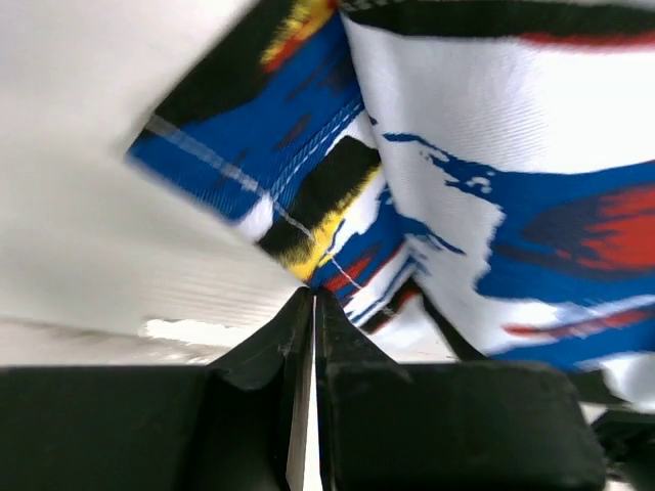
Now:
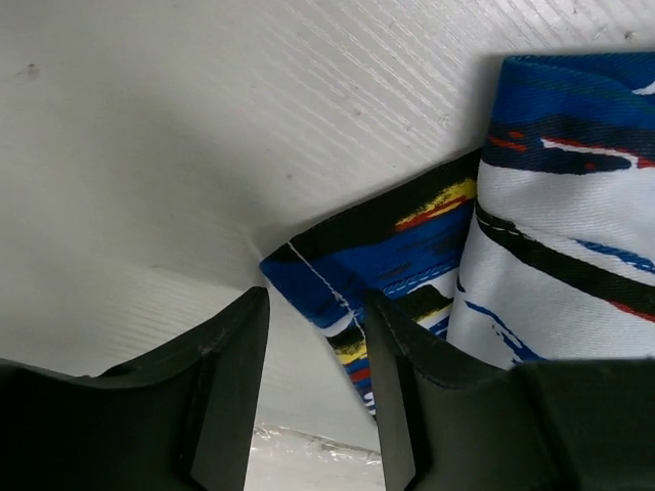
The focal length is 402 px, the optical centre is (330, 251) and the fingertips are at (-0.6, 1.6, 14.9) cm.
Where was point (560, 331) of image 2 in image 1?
[477, 114]
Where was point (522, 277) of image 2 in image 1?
[417, 62]
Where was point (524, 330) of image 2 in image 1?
[445, 135]
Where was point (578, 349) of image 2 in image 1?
[504, 129]
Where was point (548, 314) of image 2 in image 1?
[458, 96]
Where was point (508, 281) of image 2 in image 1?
[407, 77]
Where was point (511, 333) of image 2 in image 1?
[436, 149]
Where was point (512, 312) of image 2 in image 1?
[426, 117]
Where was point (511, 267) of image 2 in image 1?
[401, 55]
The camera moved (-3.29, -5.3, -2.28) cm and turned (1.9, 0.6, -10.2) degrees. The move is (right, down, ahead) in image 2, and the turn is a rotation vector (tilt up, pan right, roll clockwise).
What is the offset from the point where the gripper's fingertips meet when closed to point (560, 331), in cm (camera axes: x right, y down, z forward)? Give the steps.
Same point in image 1: (477, 114)
Lens distortion: small
Without the rotation = (477, 114) rotated by (-1.9, -0.6, 10.2) degrees = (491, 156)
Parallax in y = 156 − 331 = -175 px
Pixels from centre = 156 − 251 = -95 px
Depth = (focal length × move down − pixels from centre × move ahead) / parallax = (402 × (-5.3) − (-95) × (-2.28)) / (-175) = (-2130.6 − 216.6) / (-175) = -2347.2 / (-175) = 13.4 cm
Right of the camera = (x − centre x) × depth / focal length = (560 − 330) × 13.4 / 402 = 7.7 cm
Down from the camera = (y − centre y) × depth / focal length = (331 − 251) × 13.4 / 402 = 2.7 cm
From the fingertips = (right, down, depth) − fingertips = (7.7, 2.7, 13.4) − (-0.6, 1.6, 14.9) = (8.3, 1.1, -1.5) cm
If I closed now, would that point be between the fingertips? no
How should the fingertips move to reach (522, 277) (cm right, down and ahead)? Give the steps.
Same point in image 1: (417, 62)
Lens distortion: small
Without the rotation = (417, 62) rotated by (-1.9, -0.6, 10.2) degrees = (442, 96)
Parallax in y = 96 − 277 = -181 px
Pixels from centre = 96 − 251 = -155 px
Depth = (focal length × move down − pixels from centre × move ahead) / parallax = (402 × (-5.3) − (-155) × (-2.28)) / (-181) = (-2130.6 − 353.4) / (-181) = -2484 / (-181) = 13.7 cm
Right of the camera = (x − centre x) × depth / focal length = (522 − 330) × 13.7 / 402 = 6.5 cm
Down from the camera = (y − centre y) × depth / focal length = (277 − 251) × 13.7 / 402 = 0.9 cm
From the fingertips = (right, down, depth) − fingertips = (6.5, 0.9, 13.7) − (-0.6, 1.6, 14.9) = (7.1, -0.7, -1.2) cm
If I closed now, would that point be between the fingertips? no
